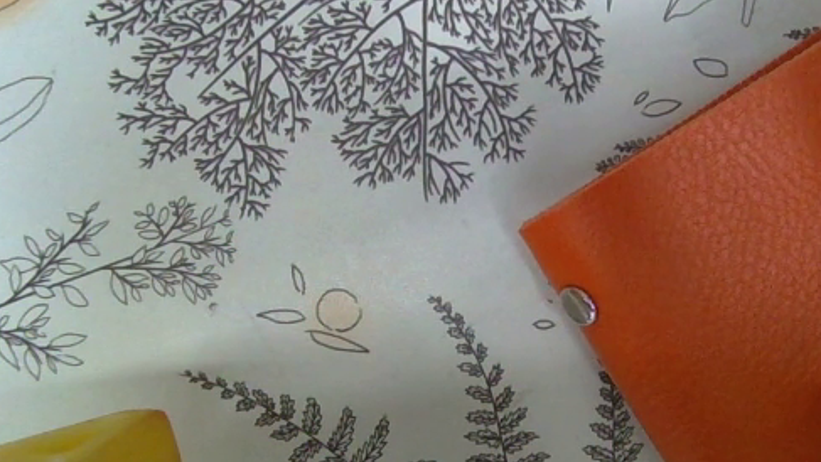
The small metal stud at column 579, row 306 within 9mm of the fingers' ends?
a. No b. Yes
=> a
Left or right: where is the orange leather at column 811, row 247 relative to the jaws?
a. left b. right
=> b
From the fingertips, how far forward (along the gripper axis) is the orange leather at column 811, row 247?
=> 10mm
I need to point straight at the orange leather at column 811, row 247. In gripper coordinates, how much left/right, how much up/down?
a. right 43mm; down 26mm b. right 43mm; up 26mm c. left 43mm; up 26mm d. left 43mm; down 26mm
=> b
